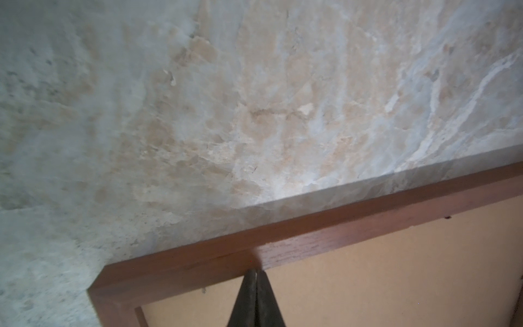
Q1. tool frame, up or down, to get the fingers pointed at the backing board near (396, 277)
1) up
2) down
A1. 2

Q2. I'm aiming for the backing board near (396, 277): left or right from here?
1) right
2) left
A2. 1

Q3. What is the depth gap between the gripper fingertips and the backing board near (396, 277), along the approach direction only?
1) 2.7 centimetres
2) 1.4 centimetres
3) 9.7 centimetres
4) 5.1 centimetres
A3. 1

